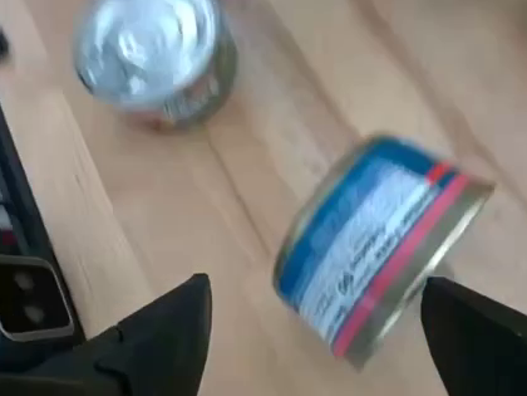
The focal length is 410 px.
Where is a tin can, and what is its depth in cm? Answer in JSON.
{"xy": [394, 205], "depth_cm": 11.8}
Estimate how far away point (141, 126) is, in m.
0.240
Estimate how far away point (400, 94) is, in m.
0.213
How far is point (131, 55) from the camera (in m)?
0.212
